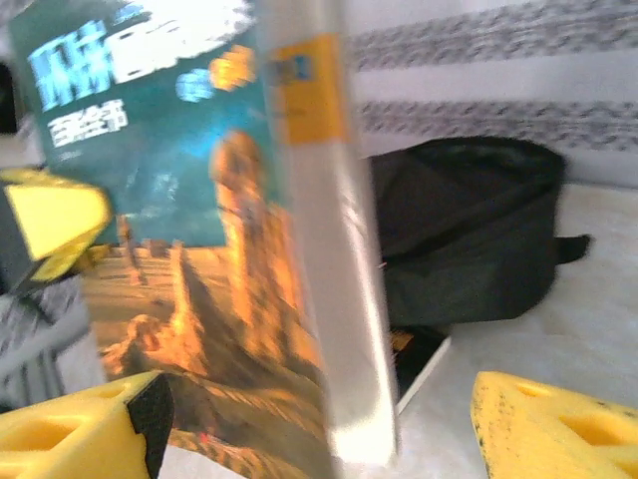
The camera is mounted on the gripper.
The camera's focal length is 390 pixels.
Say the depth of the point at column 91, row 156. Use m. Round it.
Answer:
0.18 meters
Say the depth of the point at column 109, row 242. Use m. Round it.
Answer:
0.19 meters
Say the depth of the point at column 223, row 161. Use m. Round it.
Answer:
0.14 meters
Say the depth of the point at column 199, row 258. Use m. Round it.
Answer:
0.16 meters
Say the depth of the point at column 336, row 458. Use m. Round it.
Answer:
0.15 meters
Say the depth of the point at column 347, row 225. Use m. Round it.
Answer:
0.14 meters
